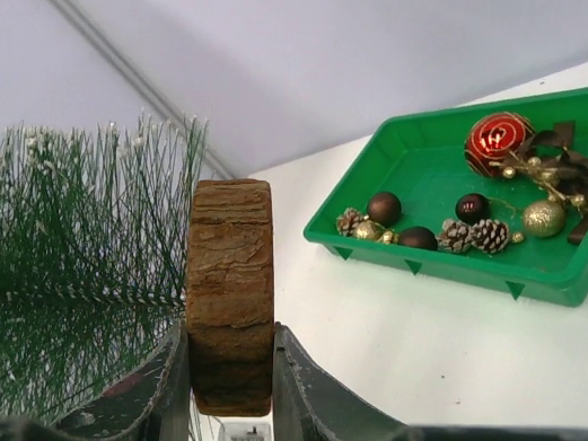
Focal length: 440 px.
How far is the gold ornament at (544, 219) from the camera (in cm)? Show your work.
Real span ≈ 3.8 cm
Edges: (544, 200), (544, 237)
Span in pixels = 237 − 200 = 37 px
Distance = focal length × real span / span in pixels = 440 × 3.8 / 37 = 45.2 cm
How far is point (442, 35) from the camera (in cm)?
64.0
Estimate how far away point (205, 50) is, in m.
0.857
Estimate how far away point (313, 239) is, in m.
0.647
